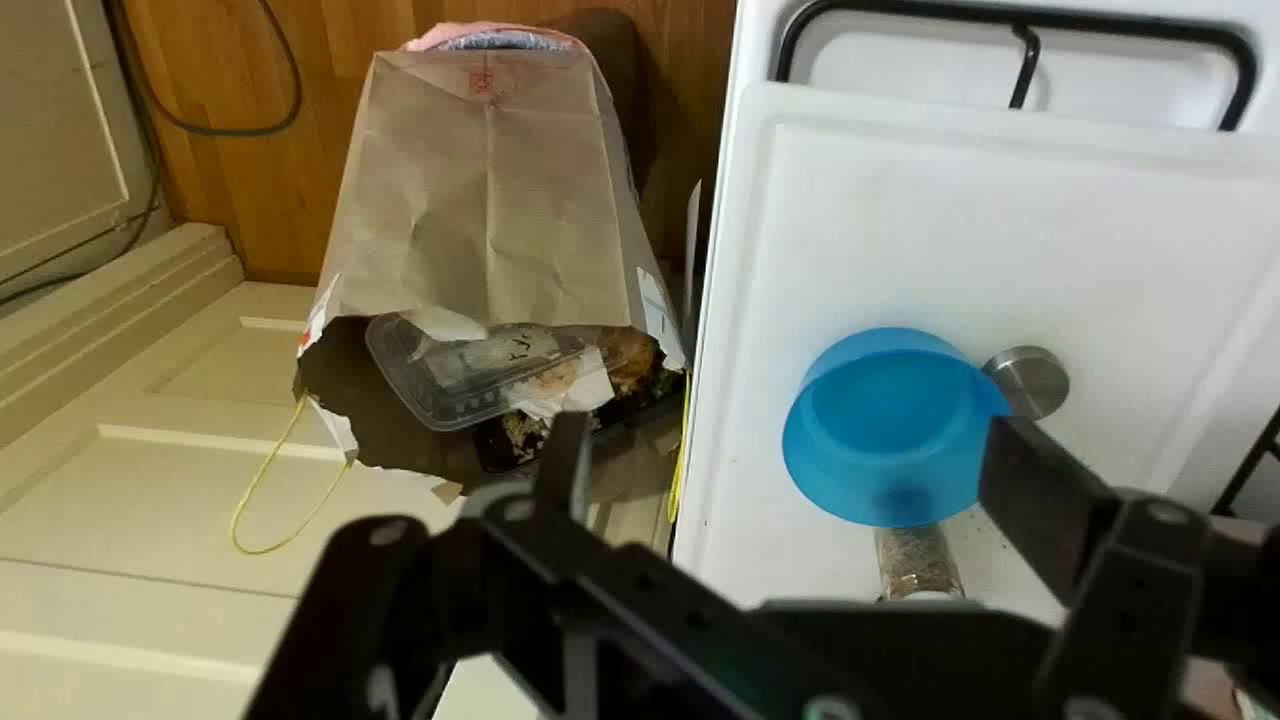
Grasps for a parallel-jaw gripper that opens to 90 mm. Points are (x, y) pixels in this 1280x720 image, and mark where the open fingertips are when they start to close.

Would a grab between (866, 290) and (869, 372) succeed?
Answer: Yes

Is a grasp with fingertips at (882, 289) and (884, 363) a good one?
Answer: Yes

